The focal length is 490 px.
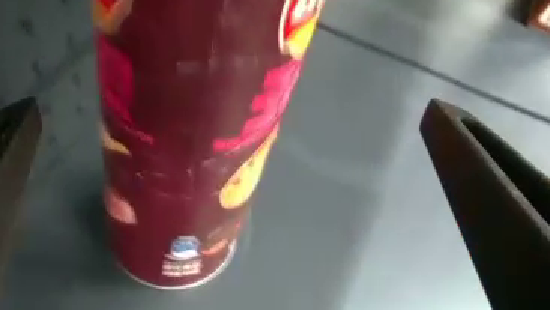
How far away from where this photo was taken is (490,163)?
107 mm

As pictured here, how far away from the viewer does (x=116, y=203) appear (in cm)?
18.2

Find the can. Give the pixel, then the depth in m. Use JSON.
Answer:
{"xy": [200, 92], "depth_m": 0.128}

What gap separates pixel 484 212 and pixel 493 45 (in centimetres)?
31.7

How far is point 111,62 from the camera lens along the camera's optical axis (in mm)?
131

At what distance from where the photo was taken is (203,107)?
0.13 meters

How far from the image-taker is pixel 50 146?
0.768ft

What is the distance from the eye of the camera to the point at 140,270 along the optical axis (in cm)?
20.3

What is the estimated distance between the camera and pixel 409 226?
10.13 inches

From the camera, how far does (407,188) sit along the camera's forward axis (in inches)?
10.67

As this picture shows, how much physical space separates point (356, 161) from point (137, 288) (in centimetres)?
13.2

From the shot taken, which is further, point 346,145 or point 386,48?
point 386,48

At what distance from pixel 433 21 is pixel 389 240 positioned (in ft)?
0.66

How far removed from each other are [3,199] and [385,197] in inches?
8.00

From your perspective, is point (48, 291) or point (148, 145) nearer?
point (148, 145)

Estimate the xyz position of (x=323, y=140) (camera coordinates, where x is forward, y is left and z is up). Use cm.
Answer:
(27.0, -2.4, 0.7)

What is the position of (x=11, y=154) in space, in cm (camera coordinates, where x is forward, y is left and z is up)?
(9.4, 5.4, 0.0)
